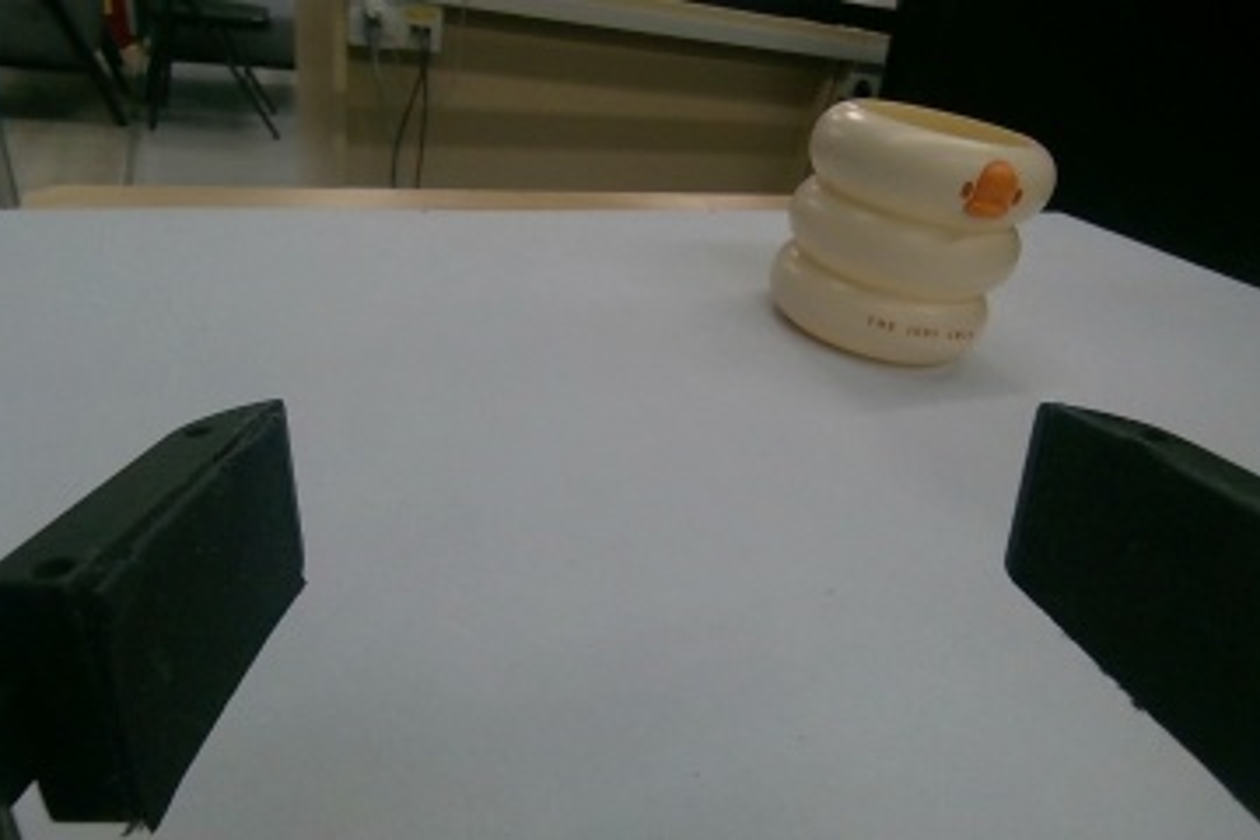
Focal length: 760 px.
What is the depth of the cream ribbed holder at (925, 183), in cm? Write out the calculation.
Real span: about 9.9 cm
Opposite edges: (792, 196), (1012, 266)
Apparent span = sqrt((1012 - 792)^2 + (266 - 196)^2) = 231 px
Depth = focal length * real span / apparent span = 760 * 9.9 / 231 = 32.6 cm
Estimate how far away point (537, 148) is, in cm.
168.4
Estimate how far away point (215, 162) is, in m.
2.652
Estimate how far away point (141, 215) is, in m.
0.372
